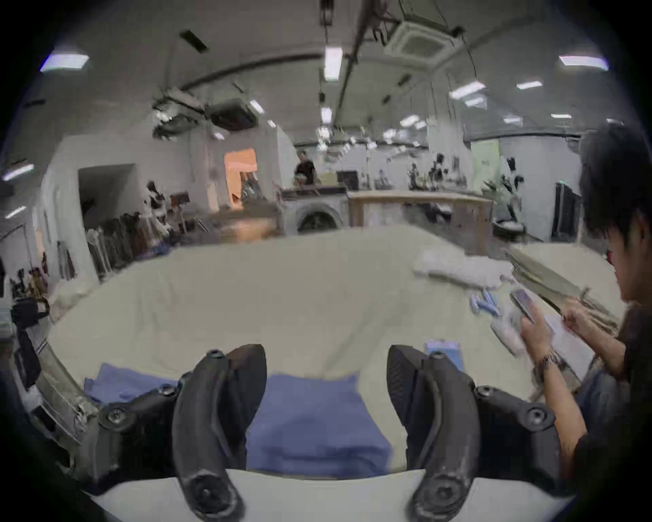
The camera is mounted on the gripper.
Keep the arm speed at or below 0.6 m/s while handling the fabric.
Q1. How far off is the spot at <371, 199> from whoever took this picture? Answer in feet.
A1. 5.4

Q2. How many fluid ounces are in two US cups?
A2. 16 fluid ounces

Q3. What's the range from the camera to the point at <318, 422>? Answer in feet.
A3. 0.7

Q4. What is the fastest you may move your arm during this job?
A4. You may move it at up to 0.6 m/s.

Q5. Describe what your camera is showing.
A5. Two dark grippers reach over a blue cloth on a large pale-covered table in a bright, busy workshop, while a person sits to the right looking at a phone.

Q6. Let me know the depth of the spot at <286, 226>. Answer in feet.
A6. 5.6

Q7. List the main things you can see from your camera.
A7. I can see two dark grippers, a blue cloth, a large table with a pale cover, a bundled white cloth, a person with a phone, a front-loading washing machine and ceiling lights.

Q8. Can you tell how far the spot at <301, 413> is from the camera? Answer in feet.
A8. 0.8

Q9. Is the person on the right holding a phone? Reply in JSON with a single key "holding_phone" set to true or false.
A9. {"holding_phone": true}

